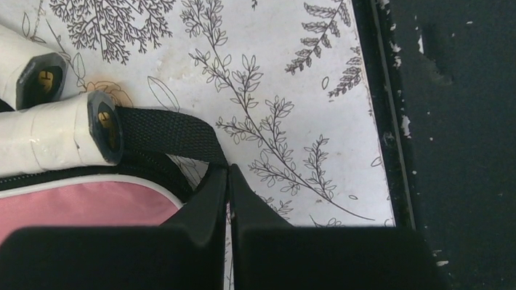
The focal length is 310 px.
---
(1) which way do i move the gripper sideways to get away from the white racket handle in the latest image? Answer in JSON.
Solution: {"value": "right"}
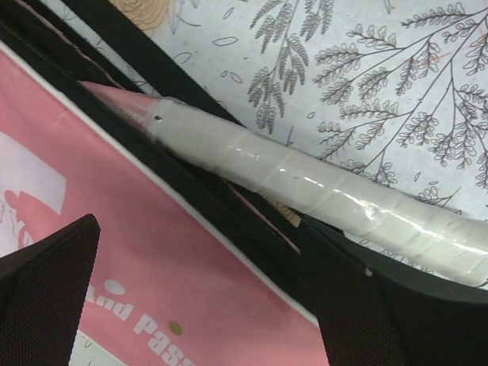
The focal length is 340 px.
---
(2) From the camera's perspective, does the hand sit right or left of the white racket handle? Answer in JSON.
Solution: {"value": "left"}
